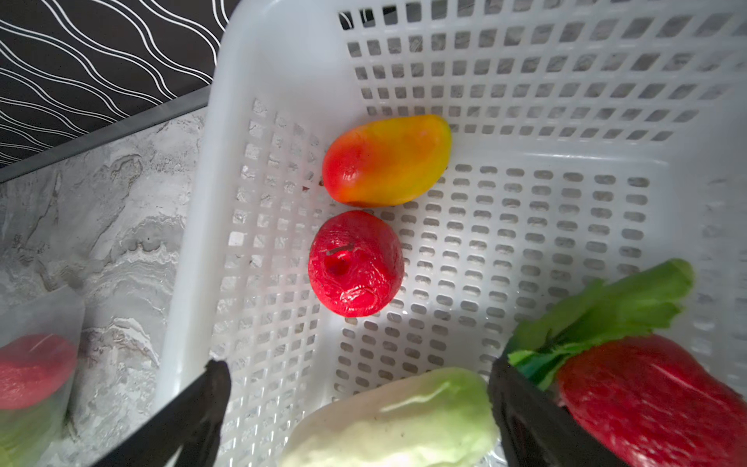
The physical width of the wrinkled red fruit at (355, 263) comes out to 56 mm.
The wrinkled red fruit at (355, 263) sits 144 mm from the camera.
